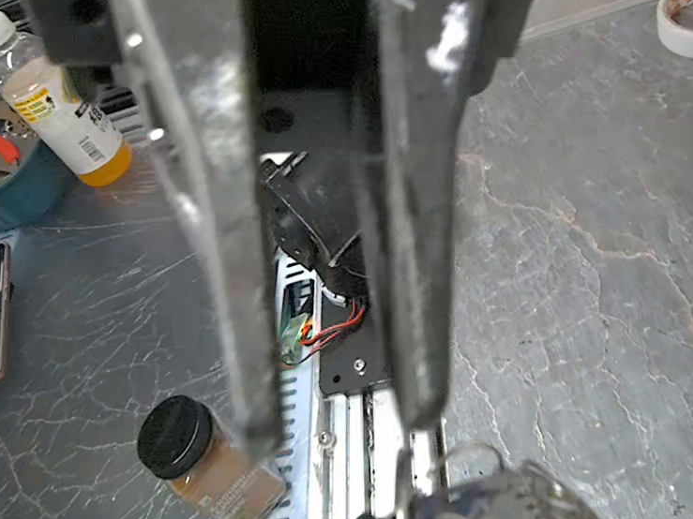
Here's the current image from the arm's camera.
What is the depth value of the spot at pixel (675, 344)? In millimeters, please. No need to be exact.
413 mm
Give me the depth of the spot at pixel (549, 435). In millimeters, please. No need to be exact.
415 mm
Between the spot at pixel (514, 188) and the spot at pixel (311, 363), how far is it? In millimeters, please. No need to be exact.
217 mm
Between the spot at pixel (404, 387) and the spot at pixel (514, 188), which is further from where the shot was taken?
The spot at pixel (514, 188)
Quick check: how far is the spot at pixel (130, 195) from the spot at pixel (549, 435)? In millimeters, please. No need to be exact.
512 mm
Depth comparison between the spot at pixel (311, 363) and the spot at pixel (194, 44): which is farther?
The spot at pixel (311, 363)
